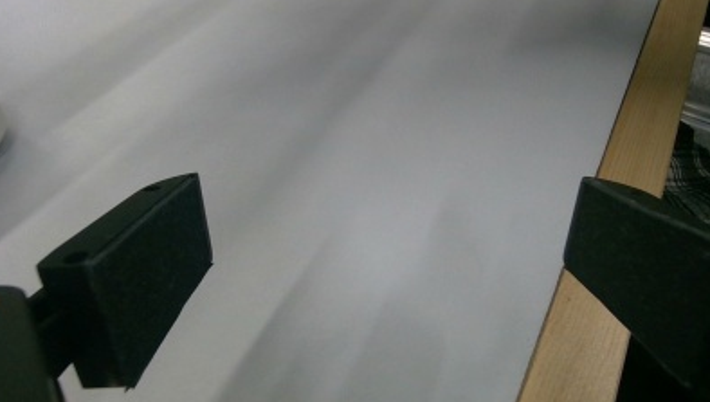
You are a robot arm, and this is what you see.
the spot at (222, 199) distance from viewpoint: 0.157 m.
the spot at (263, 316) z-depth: 0.130 m.
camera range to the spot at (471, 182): 0.162 m.
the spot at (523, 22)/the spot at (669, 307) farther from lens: The spot at (523, 22).
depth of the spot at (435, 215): 0.153 m.
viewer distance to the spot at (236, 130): 0.178 m.
